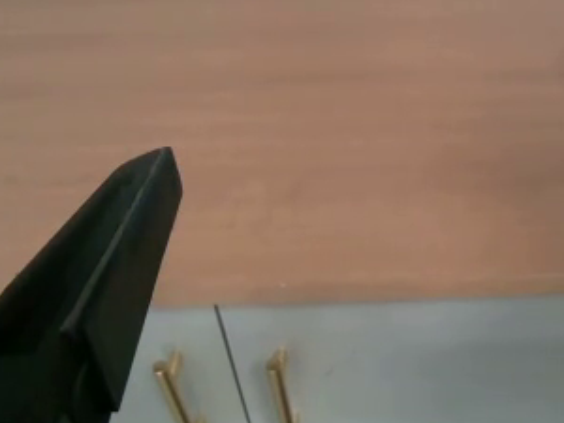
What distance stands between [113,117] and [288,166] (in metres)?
0.177

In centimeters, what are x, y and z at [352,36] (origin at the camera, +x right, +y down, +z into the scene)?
(7.7, -18.8, 65.0)

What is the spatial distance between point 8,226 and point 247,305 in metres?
0.188

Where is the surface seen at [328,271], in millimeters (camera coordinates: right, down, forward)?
(31, 38, 394)

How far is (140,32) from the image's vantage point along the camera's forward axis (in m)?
0.695

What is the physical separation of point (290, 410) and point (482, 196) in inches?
8.46

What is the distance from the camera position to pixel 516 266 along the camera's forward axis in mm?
381

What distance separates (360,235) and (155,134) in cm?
21.3

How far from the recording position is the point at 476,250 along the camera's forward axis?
1.293ft

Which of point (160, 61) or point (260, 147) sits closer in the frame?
point (260, 147)

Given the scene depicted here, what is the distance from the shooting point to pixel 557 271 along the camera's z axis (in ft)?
1.225

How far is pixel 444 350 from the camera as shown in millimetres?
449

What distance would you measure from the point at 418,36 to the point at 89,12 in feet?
1.280

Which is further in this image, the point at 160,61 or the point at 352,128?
the point at 160,61

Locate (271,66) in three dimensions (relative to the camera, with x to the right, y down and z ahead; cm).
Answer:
(-0.8, -14.4, 61.3)

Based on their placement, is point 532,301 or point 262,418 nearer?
point 532,301

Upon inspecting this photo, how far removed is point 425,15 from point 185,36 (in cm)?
27.0

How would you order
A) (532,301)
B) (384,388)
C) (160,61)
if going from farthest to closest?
(160,61), (384,388), (532,301)

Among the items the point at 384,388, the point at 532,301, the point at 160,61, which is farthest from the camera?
the point at 160,61

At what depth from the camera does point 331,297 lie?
15.40 inches

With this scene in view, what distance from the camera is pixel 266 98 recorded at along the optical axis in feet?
1.855

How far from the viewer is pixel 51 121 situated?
567 millimetres

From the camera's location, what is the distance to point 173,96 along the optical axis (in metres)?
0.582
